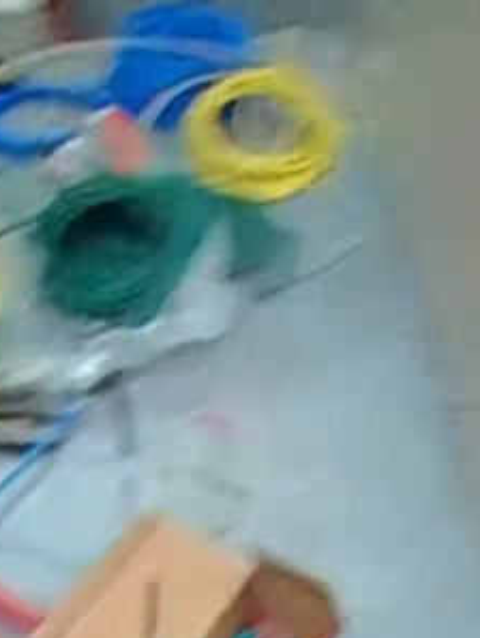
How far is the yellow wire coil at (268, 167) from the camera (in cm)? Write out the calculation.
Opposite edges: (182, 133), (347, 133)
Actual size ~ 20.8 cm
Apparent size = 347 - 182 = 165 px
Focal length ~ 1370 px
Depth = focal length * actual size / apparent size = 1370 * 20.8 / 165 = 172.7 cm
